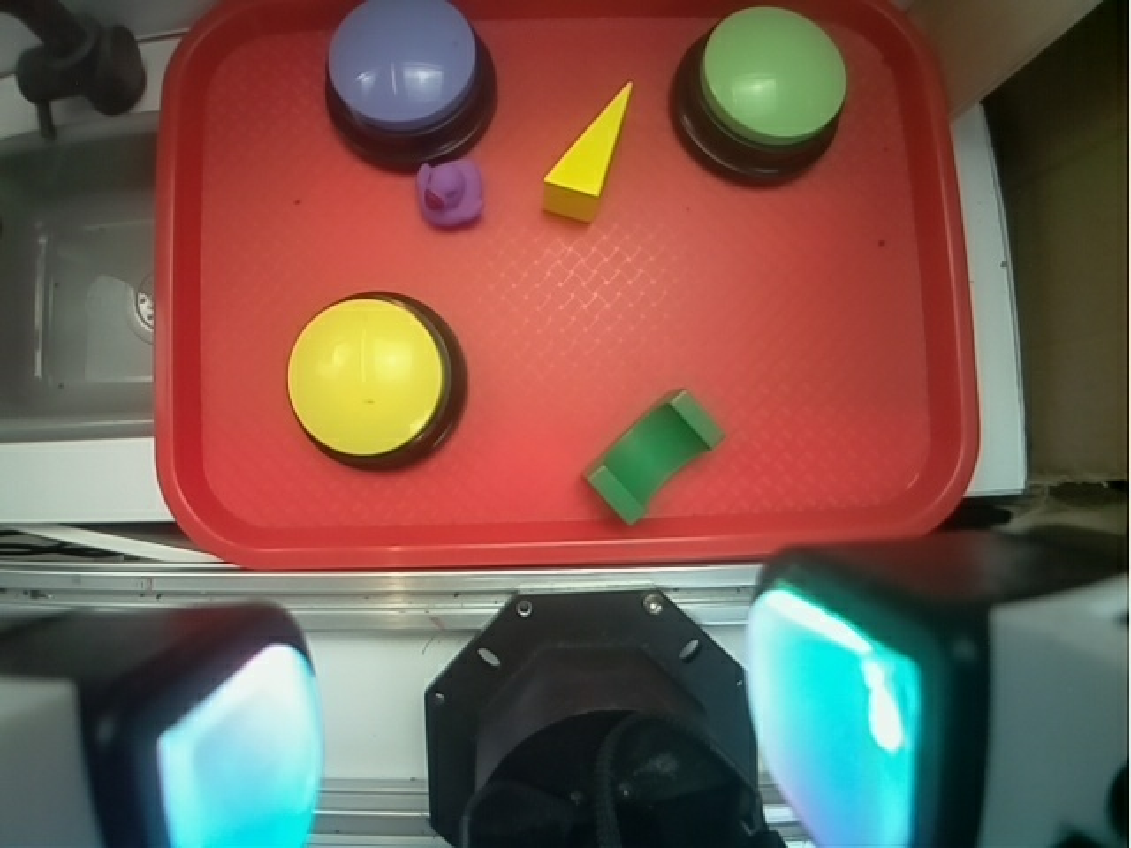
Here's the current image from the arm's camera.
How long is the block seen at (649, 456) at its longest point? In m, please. Approximately 0.060 m.
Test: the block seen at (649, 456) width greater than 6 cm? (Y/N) N
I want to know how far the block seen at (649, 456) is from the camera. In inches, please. It's 11.0 in away.
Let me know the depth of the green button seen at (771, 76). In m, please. I'd say 0.268 m.
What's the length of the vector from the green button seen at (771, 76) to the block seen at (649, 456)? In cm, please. Straight line: 19.1 cm.
